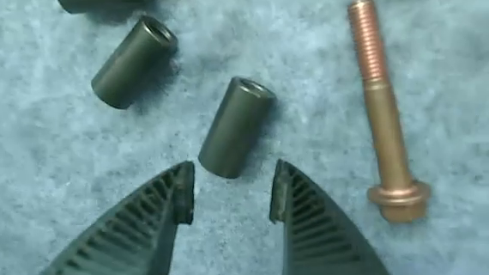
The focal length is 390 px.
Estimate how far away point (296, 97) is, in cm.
14.2
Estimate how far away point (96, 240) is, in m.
0.089
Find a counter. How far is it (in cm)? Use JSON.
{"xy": [17, 153], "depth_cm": 18.2}
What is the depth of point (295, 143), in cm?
14.6
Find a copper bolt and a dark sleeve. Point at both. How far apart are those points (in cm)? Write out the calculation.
Copper bolt: at (382, 110), depth: about 12.8 cm
Dark sleeve: at (236, 127), depth: about 13.7 cm
Offset in the image plane: about 4.8 cm
Depth offset = 13.7 - 12.8 = 0.9 cm
Distance = sqrt(offset in the image plane^2 + depth offset^2) = sqrt(4.8^2 + 0.9^2) = 4.9 cm
